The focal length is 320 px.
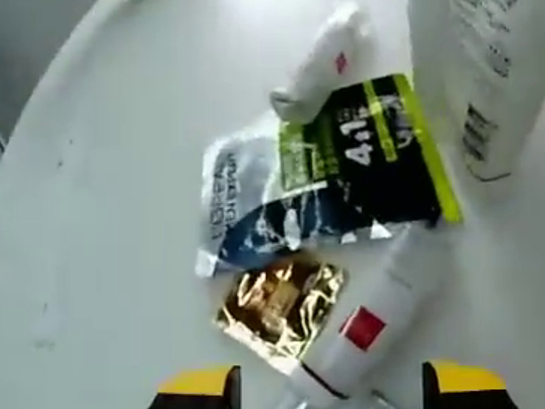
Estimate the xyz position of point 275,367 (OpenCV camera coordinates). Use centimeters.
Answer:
(-0.1, 8.7, 15.6)

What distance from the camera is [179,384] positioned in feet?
0.300

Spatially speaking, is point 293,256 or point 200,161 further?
point 200,161

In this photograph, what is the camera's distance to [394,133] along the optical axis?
0.184 meters

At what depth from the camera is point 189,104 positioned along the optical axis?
0.292 meters

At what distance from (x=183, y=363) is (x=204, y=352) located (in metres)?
0.019

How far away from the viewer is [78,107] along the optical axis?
1.497 feet

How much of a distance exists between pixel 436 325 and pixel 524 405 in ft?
0.224

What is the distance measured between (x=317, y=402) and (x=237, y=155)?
17.2 centimetres

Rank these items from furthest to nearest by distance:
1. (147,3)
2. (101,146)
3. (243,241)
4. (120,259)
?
(147,3)
(101,146)
(120,259)
(243,241)

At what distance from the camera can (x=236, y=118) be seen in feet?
0.832

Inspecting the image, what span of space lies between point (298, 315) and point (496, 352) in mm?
107

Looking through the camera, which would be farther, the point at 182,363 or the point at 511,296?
the point at 182,363

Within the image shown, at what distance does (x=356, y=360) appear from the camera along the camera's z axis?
12.1 cm

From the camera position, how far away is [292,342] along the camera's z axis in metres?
0.158

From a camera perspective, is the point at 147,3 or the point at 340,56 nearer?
the point at 340,56

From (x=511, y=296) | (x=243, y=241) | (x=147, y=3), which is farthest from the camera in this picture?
(x=147, y=3)

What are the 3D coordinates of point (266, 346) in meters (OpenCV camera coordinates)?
(-0.005, 0.077, 0.162)

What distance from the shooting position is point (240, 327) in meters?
0.174

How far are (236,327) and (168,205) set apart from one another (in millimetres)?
116

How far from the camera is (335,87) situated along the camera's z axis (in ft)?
0.734

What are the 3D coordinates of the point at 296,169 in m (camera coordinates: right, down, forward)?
(0.015, -0.023, 0.202)

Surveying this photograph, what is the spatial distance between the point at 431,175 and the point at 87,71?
0.659 m
